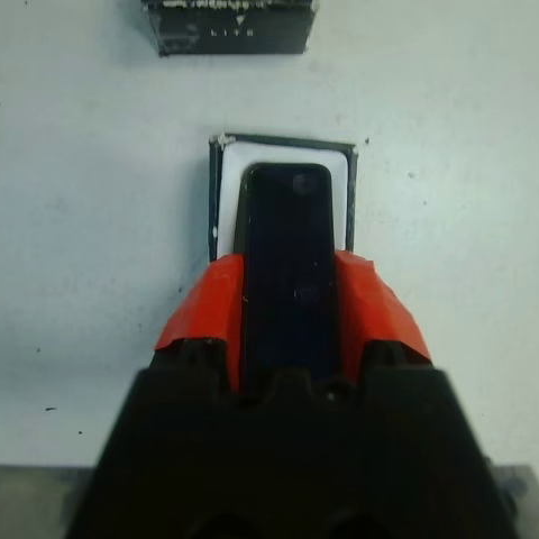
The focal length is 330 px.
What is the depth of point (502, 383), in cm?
15.4
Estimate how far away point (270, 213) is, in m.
0.11
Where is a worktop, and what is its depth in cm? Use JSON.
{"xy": [499, 225], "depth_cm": 14.7}
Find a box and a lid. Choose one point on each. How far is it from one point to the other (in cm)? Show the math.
Box: pixel (216, 191), depth ≈ 10.8 cm
Lid: pixel (227, 28), depth ≈ 11.0 cm
Gap across the image ≈ 5.5 cm
Depth gap = 11.0 − 10.8 = 0.2 cm
Distance = √(gap across the image² + depth gap²) = √(5.5² + 0.2²) = 5.5 cm
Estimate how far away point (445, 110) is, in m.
0.14
